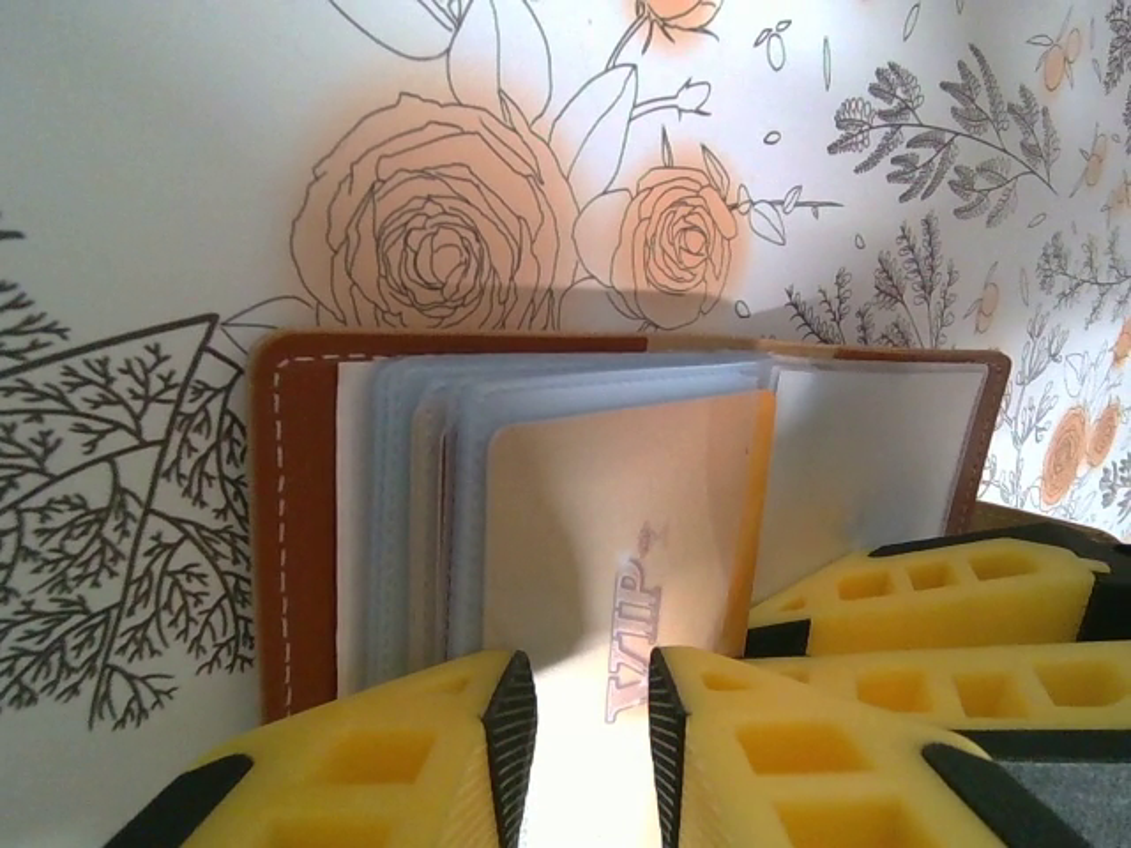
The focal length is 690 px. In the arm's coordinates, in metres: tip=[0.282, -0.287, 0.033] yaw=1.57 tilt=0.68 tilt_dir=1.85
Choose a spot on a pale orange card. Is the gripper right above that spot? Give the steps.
Pale orange card: at (601, 513)
Spot straight below the gripper: (562, 660)
Gap right in the picture ≈ 0.006 m
Gap up in the picture ≈ 0.021 m
Picture right, in the arm's axes = (cos(yaw), sin(yaw)) = (cos(1.57), sin(1.57)) = (0.001, 1.000)
Picture up, in the arm's axes = (-sin(yaw), cos(yaw)) = (-1.000, 0.001)
Move = gap right × picture right + gap up × picture up = 0.006 × (0.001, 1.000) + 0.021 × (-1.000, 0.001) = (-0.021, 0.006) m
Goal = tip + move = (0.282, -0.287) + (-0.021, 0.006) = (0.261, -0.281) m
Distance to move = √((-0.021)² + 0.006²) = 0.022 m
Lined up (within 0.02 m)? 0.022 ≥ 0.02, so no
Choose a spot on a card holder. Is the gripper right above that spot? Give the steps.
Card holder: at (294, 530)
Spot straight below the gripper: (562, 660)
Gap right in the picture ≈ -0.032 m
Gap up in the picture ≈ 0.027 m
Picture right, in the arm's axes = (cos(yaw), sin(yaw)) = (cos(1.57), sin(1.57)) = (0.001, 1.000)
Picture up, in the arm's axes = (-sin(yaw), cos(yaw)) = (-1.000, 0.001)
Move = gap right × picture right + gap up × picture up = -0.032 × (0.001, 1.000) + 0.027 × (-1.000, 0.001) = (-0.027, -0.032) m
Goal = tip + move = (0.282, -0.287) + (-0.027, -0.032) = (0.255, -0.319) m
Distance to move = √((-0.027)² + (-0.032)²) = 0.042 m
Lined up (within 0.02 m)? 0.042 ≥ 0.02, so no
